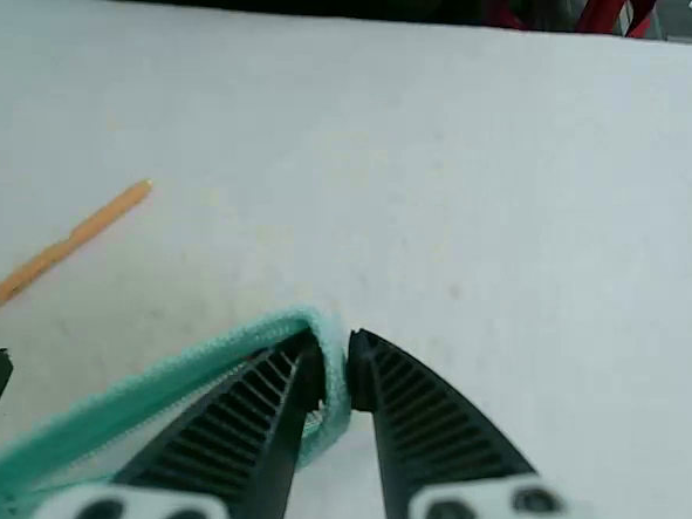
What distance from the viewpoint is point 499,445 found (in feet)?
0.300

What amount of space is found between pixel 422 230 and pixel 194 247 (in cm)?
15.9

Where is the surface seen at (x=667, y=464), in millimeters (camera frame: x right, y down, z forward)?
(200, 127, 321)

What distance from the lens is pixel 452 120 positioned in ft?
1.315

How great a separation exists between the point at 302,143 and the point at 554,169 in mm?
187

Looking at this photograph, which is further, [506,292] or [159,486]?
[506,292]

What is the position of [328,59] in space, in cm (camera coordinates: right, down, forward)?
(-1.4, -15.8, 42.0)

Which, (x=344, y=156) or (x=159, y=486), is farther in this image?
(x=344, y=156)

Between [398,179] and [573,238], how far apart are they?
5.13 inches

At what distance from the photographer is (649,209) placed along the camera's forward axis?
375 millimetres

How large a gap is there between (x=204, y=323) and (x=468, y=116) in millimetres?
246

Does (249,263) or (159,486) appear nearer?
(159,486)

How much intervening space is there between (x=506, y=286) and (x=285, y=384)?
275 millimetres

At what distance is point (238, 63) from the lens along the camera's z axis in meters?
0.418

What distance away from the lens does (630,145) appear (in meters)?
0.392

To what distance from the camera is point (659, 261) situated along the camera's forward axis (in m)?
0.363

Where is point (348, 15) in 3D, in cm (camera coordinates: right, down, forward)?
(0.2, -21.1, 46.0)

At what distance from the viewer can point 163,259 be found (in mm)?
366

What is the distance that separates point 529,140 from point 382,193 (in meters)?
0.120

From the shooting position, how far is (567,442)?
326 mm

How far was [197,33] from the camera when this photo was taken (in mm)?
427
